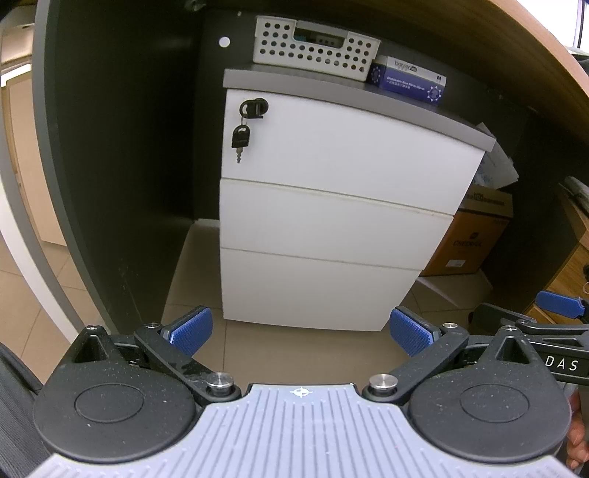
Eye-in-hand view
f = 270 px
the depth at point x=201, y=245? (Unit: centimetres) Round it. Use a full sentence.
Measured from the camera, point x=201, y=245 is 88 centimetres away.

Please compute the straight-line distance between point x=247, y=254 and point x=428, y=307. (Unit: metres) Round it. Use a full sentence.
Taking depth into account, point x=247, y=254 and point x=428, y=307 are 0.67 metres apart.

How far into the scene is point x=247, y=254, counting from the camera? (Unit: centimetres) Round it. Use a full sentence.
The camera is separated from point x=247, y=254 by 49 centimetres.

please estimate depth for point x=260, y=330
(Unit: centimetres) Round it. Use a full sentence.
From the lens, point x=260, y=330 is about 69 centimetres away.

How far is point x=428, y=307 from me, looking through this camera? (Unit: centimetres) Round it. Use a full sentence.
Point x=428, y=307 is at a depth of 87 centimetres.

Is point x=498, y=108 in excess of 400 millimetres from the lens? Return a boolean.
True

